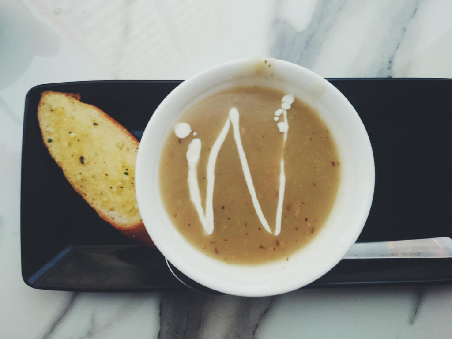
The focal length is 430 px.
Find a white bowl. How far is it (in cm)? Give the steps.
Pixel: (341, 209)
Opposite edges: (193, 278), (330, 85)
Span in pixels = √((330 - 193)² + (278 - 85)²) = 237 px
True span ≈ 12.0 cm
Distance from the camera = focal length · true span / span in pixels = 430 · 12.0 / 237 = 21.8 cm
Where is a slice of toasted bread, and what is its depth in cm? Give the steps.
Pixel: (94, 157)
Opposite edges: (51, 91), (148, 243)
Span in pixels = √((148 - 51)² + (243 - 91)²) = 180 px
True span ≈ 10.8 cm
Distance from the camera = focal length · true span / span in pixels = 430 · 10.8 / 180 = 25.8 cm
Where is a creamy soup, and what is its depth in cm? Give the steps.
Pixel: (249, 174)
Opposite edges: (169, 216), (329, 132)
Span in pixels = √((329 - 169)² + (216 - 132)²) = 181 px
True span ≈ 9.4 cm
Distance from the camera = focal length · true span / span in pixels = 430 · 9.4 / 181 = 22.3 cm
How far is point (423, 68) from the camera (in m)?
0.278
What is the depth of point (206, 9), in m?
0.282
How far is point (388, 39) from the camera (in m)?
0.281
